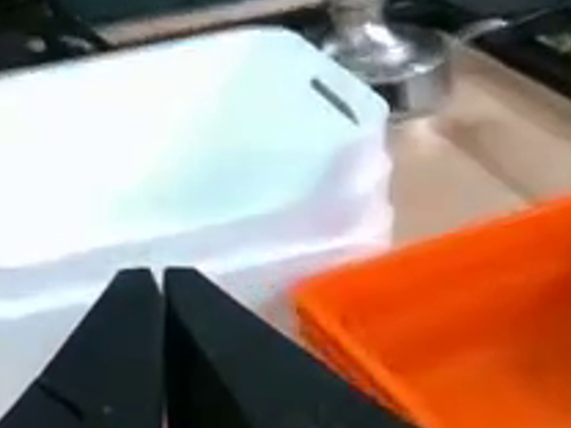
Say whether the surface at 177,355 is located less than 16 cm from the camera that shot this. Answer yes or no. yes
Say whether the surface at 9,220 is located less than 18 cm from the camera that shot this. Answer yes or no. no
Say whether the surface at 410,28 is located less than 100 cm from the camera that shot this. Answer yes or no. yes
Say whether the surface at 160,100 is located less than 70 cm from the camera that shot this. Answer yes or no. yes
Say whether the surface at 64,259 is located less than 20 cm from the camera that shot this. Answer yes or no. no
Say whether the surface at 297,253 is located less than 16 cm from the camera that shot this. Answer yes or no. no
